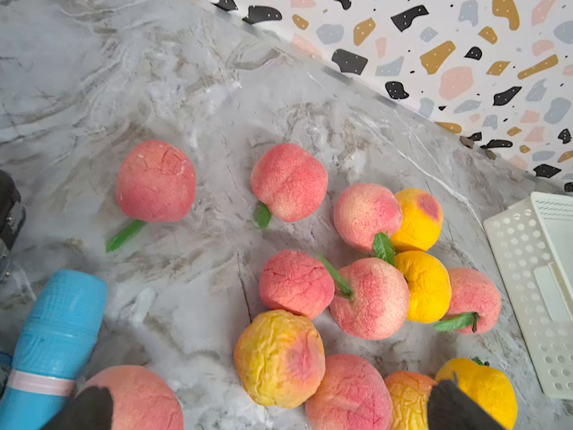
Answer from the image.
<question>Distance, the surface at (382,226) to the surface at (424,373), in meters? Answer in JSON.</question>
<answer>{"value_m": 0.167}</answer>
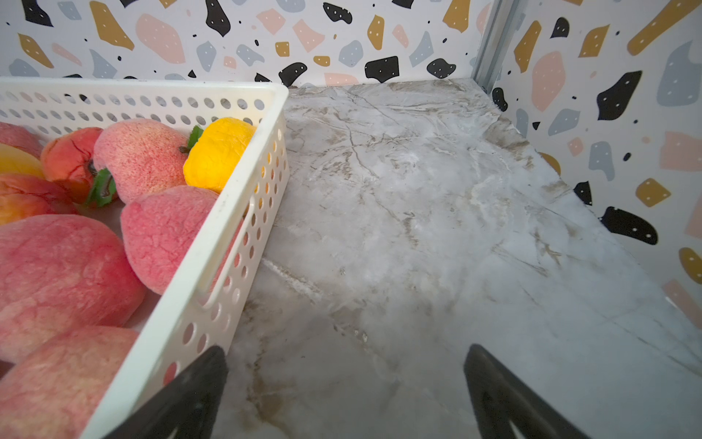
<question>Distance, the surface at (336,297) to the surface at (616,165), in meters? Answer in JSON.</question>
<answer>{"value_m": 0.304}</answer>
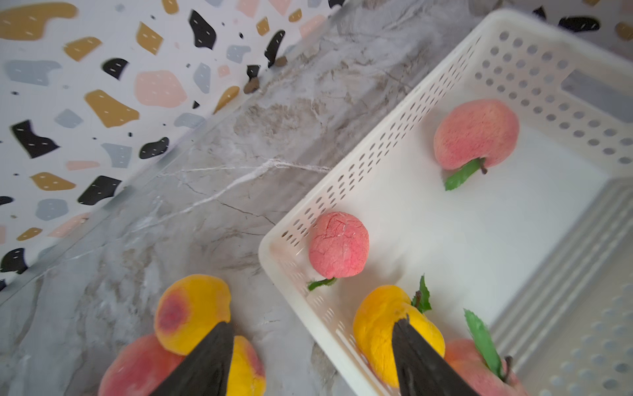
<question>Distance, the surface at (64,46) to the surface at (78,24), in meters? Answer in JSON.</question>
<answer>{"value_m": 0.025}</answer>
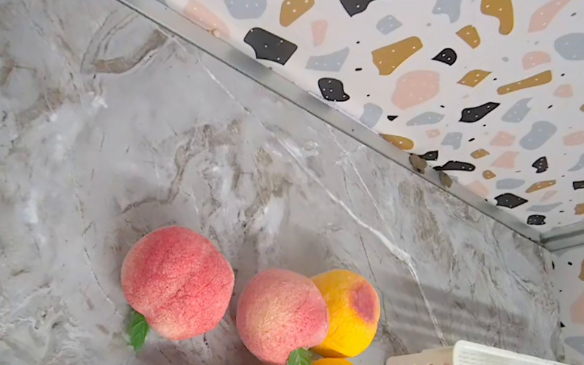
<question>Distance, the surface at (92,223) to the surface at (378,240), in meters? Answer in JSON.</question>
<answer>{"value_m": 0.339}</answer>
